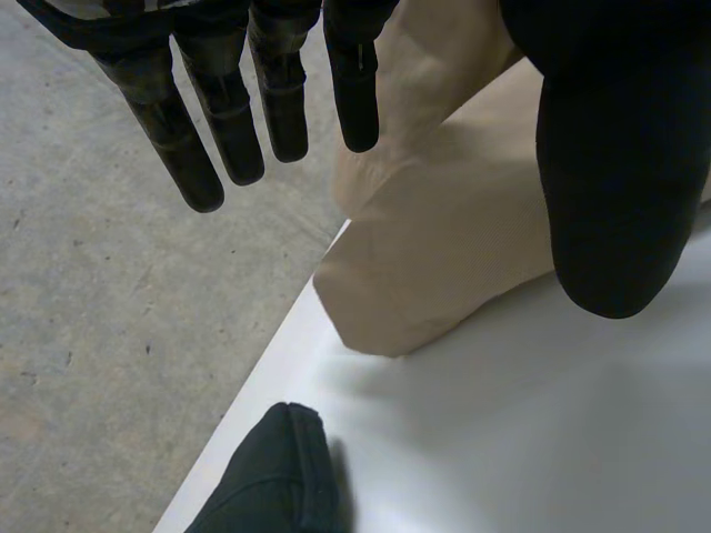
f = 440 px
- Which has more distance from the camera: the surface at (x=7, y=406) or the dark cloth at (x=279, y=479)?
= surface at (x=7, y=406)
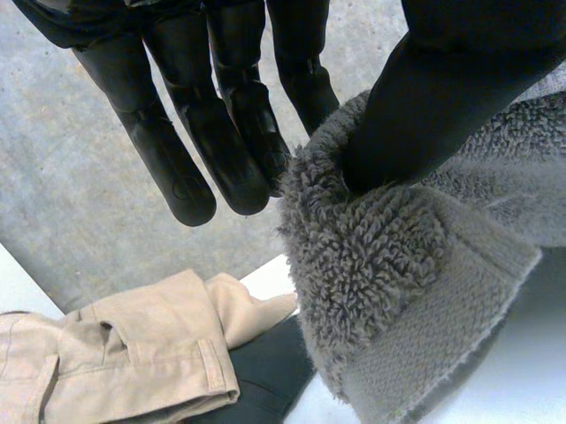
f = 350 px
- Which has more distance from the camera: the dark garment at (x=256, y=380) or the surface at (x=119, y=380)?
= dark garment at (x=256, y=380)
